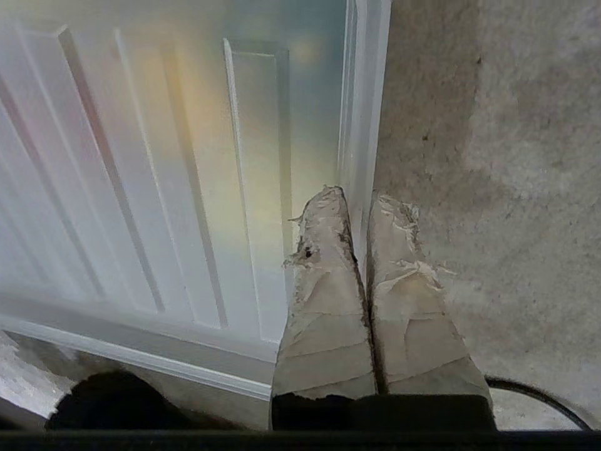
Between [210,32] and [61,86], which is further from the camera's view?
[61,86]

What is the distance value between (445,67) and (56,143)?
8.14 inches

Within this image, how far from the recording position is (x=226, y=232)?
22.3 cm

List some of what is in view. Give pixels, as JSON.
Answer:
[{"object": "cable", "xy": [538, 396]}]

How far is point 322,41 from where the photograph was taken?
0.16 meters

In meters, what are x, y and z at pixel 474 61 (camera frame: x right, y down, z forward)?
(0.071, -0.067, 0.161)

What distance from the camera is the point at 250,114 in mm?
187

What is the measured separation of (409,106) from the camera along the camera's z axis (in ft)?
0.60

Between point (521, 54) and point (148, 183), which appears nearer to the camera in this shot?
point (521, 54)

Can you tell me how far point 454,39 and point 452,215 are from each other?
0.281ft

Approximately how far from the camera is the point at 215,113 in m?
0.19

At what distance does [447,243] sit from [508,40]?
0.344 feet

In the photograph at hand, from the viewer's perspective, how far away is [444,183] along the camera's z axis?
197 millimetres

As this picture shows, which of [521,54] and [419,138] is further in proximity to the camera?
[419,138]

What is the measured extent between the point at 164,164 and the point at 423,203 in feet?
0.45

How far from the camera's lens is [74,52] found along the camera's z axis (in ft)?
0.64

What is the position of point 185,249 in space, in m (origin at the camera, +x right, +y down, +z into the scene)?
(-0.065, 0.014, 0.233)

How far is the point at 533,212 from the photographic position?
189 mm
